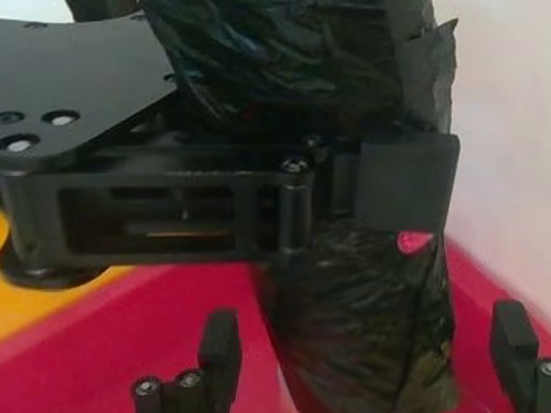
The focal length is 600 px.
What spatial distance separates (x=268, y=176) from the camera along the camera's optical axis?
101mm

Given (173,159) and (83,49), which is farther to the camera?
(83,49)

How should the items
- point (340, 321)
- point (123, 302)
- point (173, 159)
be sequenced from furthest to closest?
point (123, 302) → point (340, 321) → point (173, 159)

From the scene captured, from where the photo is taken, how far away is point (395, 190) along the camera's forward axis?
10.9 cm

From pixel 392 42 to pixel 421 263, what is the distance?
5.0 cm

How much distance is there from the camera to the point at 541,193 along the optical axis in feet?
0.808

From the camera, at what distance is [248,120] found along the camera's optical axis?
0.361 feet

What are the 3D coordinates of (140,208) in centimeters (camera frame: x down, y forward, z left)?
(0.0, 10.6, 2.3)

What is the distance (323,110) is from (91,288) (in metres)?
0.194

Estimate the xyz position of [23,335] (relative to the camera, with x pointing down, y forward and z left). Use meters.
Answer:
(0.053, 0.257, 0.102)

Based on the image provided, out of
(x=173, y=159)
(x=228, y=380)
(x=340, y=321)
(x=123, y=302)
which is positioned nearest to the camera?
(x=173, y=159)

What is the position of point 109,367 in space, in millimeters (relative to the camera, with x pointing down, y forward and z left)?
(77, 299, 79)

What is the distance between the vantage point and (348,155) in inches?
4.18

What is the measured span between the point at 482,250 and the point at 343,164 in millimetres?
202

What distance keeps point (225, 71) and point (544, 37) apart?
0.519 feet

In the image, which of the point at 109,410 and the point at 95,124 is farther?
the point at 109,410

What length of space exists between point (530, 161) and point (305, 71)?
0.174 meters

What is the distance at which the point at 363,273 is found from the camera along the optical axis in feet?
0.400

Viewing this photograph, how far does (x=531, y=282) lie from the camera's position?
270 millimetres

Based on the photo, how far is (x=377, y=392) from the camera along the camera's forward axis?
0.142m

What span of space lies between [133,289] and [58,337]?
3.5cm

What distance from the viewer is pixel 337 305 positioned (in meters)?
0.127

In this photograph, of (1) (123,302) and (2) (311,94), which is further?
(1) (123,302)
